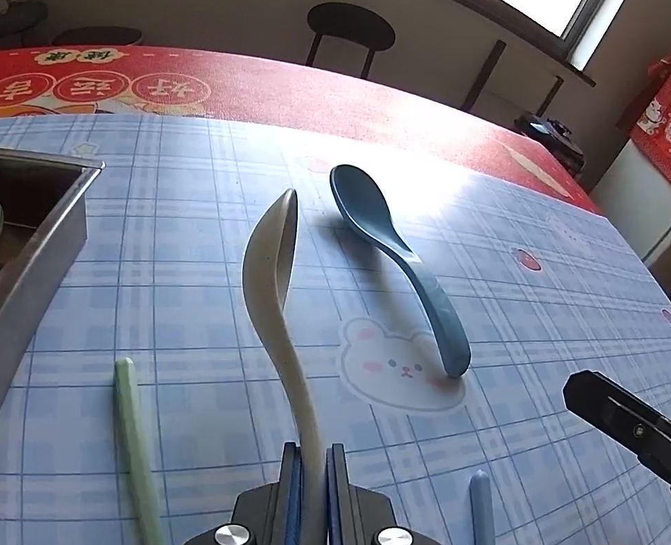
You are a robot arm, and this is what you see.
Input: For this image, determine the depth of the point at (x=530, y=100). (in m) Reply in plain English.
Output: The point at (x=530, y=100) sits about 1.451 meters away.
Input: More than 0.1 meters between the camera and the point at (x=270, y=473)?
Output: Yes.
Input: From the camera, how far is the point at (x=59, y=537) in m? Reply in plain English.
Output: Depth: 0.092 meters.
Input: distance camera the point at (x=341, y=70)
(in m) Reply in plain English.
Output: Roughly 1.171 meters from the viewpoint.
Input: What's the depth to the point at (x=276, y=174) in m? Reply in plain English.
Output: Roughly 0.277 meters from the viewpoint.
